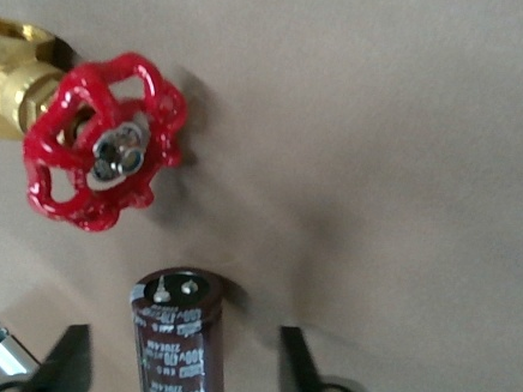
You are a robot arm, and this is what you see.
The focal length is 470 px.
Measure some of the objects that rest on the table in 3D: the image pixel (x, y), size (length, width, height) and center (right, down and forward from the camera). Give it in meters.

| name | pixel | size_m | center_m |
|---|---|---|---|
| brass valve red handle | [110, 150] | [0.046, 0.023, 0.050] | [-0.037, -0.015, 0.123] |

